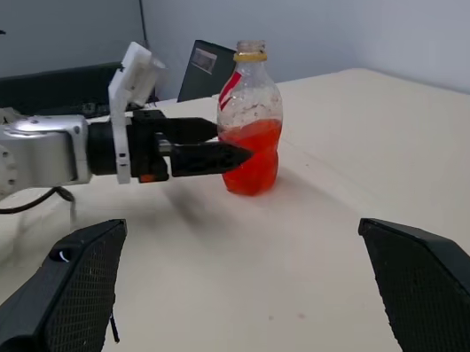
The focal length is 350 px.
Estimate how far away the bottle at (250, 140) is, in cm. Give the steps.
Actual span ≈ 15.5 cm
Opposite edges: (250, 41), (250, 195)
Span in pixels = 195 − 41 = 154 px
Distance from the camera = focal length × actual span ÷ span in pixels = 350 × 15.5 ÷ 154 = 35.2 cm
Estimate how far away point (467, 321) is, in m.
0.062
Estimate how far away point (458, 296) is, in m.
0.064
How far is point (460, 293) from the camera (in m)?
0.064
